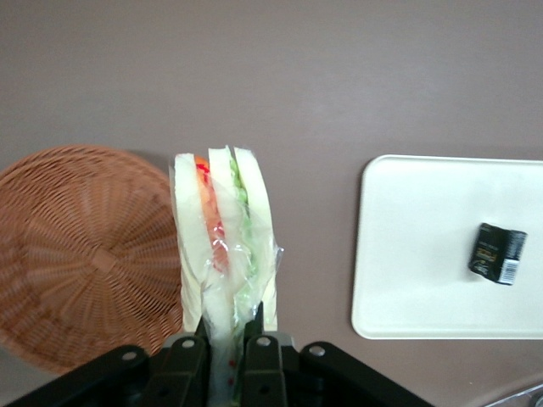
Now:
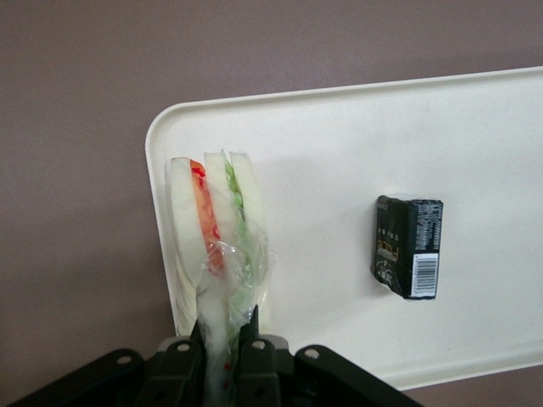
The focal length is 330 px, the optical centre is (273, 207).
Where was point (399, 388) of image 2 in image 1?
[469, 338]
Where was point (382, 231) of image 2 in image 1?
[483, 244]
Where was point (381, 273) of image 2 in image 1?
[478, 267]
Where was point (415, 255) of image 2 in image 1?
[505, 260]
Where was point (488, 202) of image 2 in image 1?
out of view
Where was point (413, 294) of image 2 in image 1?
[501, 281]
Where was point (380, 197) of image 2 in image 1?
[483, 223]
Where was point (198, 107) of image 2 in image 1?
[395, 157]
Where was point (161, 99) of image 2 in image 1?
[374, 149]
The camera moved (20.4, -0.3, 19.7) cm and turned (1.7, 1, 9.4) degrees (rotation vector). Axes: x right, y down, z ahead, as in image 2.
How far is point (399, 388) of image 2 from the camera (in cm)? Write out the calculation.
Same point in image 1: (469, 338)
Lens distortion: small
Without the rotation = (469, 338) rotated by (-1.7, -1, -9.4) degrees = (483, 314)
Shift in x = 483 - 399 = 84 px
Pixels from centre = 483 - 273 = 210 px
Depth = (focal length * move right - pixels from centre * move ahead) / shift = (330 * 20.4 - 210 * 19.7) / 84 = (6732 - 4137) / 84 = 2595 / 84 = 30.9 cm
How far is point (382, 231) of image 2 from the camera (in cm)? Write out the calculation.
Same point in image 1: (483, 244)
Lens distortion: small
Without the rotation = (483, 244) rotated by (-1.7, -1, -9.4) degrees = (479, 219)
Shift in x = 479 - 382 = 97 px
Pixels from centre = 479 - 273 = 206 px
Depth = (focal length * move right - pixels from centre * move ahead) / shift = (330 * 20.4 - 206 * 19.7) / 97 = (6732 - 4058.2) / 97 = 2673.8 / 97 = 27.6 cm
